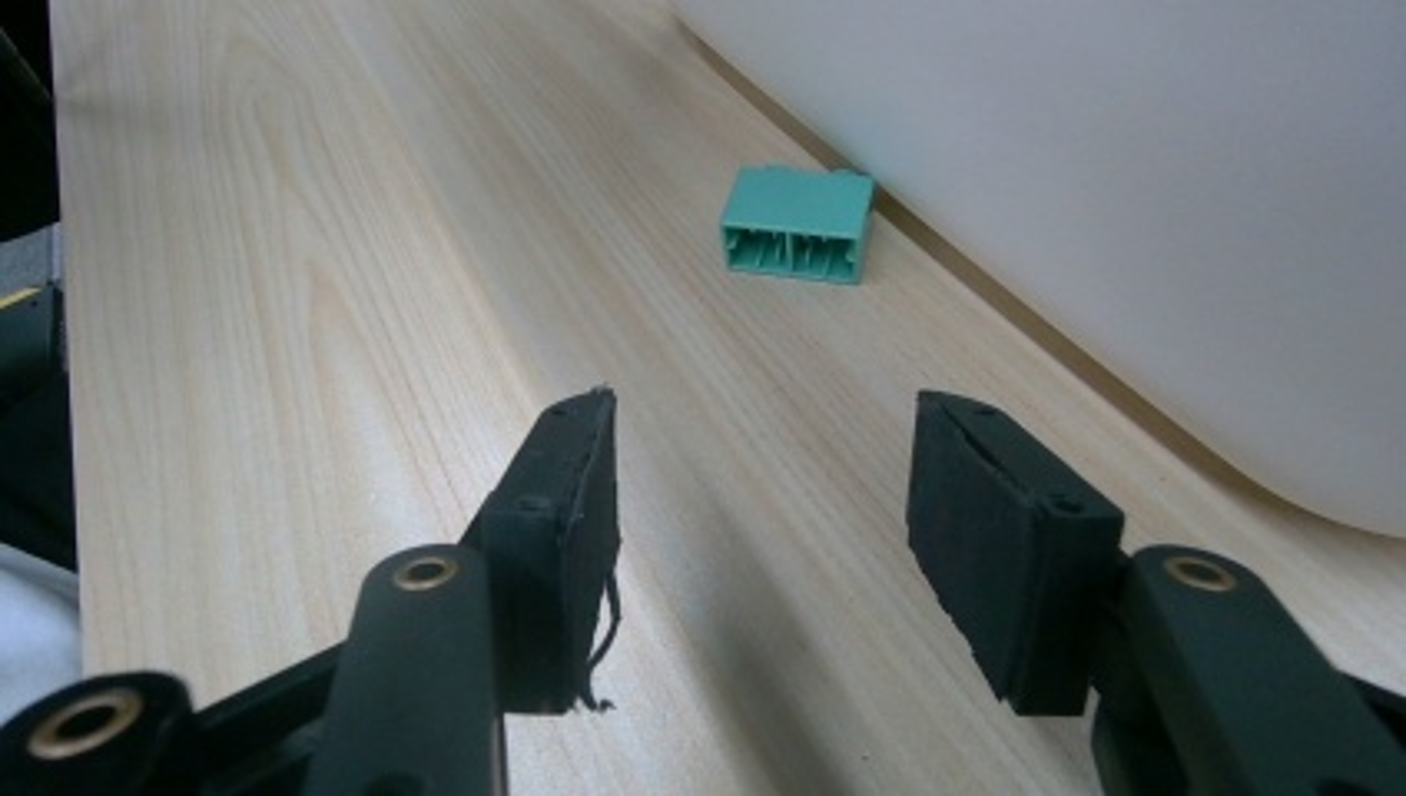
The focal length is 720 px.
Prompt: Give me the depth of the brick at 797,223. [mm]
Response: Somewhere near 157 millimeters.

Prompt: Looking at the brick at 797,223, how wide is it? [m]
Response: The brick at 797,223: about 0.031 meters.

